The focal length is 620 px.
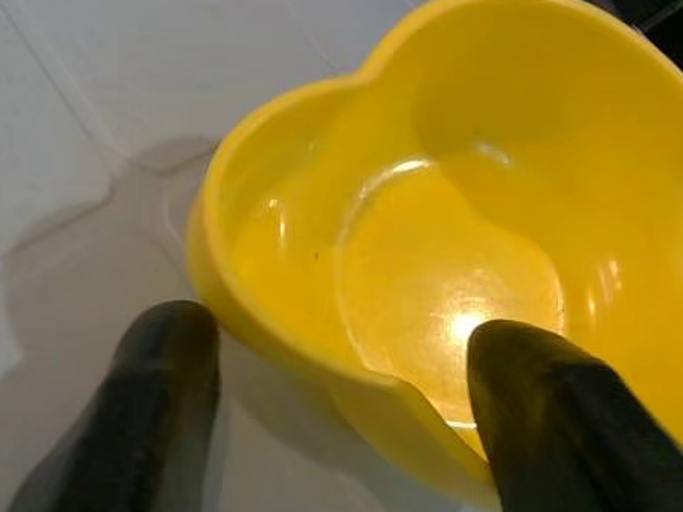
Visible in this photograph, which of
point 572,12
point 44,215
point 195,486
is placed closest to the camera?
point 195,486

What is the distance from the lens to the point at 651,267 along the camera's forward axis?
168 millimetres

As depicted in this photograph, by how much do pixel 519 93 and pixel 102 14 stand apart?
0.109 m

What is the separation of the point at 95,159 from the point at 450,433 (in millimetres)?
95

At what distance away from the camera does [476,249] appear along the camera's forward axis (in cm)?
16.7

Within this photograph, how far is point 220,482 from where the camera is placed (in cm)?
11.4

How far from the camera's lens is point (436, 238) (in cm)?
16.4

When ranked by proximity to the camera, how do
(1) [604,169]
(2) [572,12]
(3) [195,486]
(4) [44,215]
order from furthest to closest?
(1) [604,169], (2) [572,12], (4) [44,215], (3) [195,486]

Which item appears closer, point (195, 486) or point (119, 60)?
point (195, 486)

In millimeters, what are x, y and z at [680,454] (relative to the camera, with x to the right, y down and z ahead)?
(35, 21, 65)

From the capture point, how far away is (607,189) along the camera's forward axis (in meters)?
0.169

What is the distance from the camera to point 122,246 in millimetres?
128

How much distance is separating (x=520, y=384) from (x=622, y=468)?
0.022m

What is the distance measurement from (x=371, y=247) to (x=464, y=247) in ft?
0.090

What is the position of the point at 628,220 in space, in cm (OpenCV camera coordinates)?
(7.6, -0.9, 17.0)

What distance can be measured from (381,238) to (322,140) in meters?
0.033

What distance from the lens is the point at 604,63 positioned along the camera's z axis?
151 millimetres

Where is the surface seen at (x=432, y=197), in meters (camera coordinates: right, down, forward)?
(0.024, -0.015, 0.166)

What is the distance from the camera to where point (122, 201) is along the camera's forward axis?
134 millimetres

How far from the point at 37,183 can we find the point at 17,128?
14 millimetres

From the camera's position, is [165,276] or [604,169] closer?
[165,276]

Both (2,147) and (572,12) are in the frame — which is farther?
(572,12)

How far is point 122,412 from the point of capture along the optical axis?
0.227 ft
